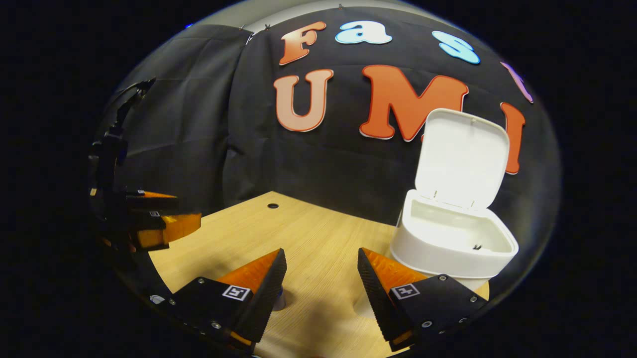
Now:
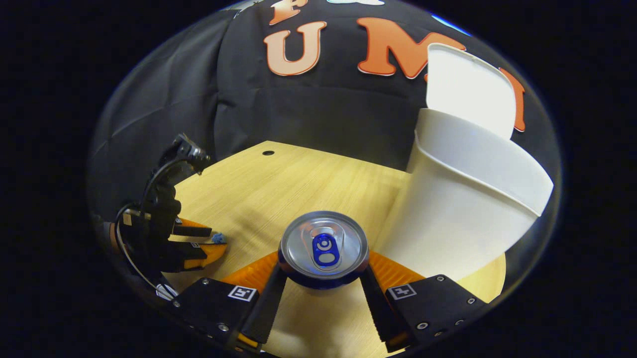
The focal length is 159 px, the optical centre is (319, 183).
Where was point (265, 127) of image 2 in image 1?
[271, 179]
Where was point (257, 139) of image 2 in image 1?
[262, 189]
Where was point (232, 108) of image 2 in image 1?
[240, 156]
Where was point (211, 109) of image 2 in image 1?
[221, 154]
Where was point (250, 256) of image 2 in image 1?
hidden
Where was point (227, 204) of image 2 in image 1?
[230, 246]
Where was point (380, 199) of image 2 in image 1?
hidden
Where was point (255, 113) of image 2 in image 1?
[260, 167]
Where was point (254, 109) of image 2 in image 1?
[259, 163]
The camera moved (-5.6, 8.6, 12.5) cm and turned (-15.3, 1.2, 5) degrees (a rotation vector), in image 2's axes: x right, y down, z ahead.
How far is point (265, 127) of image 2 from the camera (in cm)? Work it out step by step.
Same point in image 1: (271, 179)
Lens distortion: too large to triangulate
Depth ≈ 68.6 cm
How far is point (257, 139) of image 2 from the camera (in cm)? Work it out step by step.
Same point in image 1: (262, 189)
Lens distortion: too large to triangulate
Depth ≈ 71.1 cm
